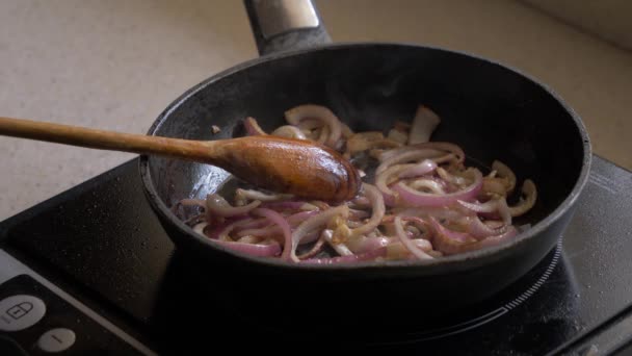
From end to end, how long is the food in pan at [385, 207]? About 8.8 in.
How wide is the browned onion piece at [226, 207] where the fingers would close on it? About 0.4 in.
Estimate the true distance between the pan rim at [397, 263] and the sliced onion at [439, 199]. About 6.0 in.
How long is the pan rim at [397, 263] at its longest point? About 8.6 in.
